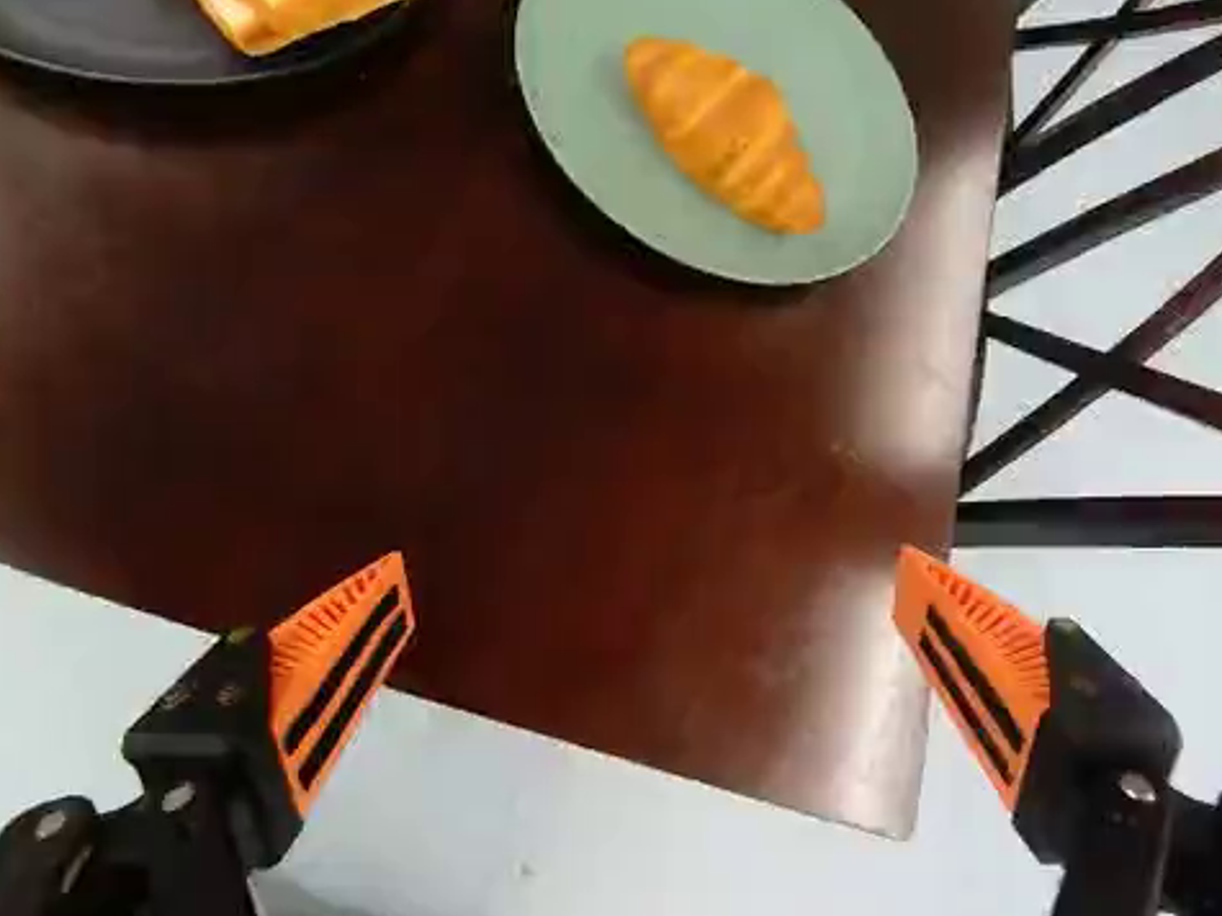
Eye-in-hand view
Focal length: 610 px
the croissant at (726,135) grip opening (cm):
7
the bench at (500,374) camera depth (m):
0.29
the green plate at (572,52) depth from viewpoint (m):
0.34
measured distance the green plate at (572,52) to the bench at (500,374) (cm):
19
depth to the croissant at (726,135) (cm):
32
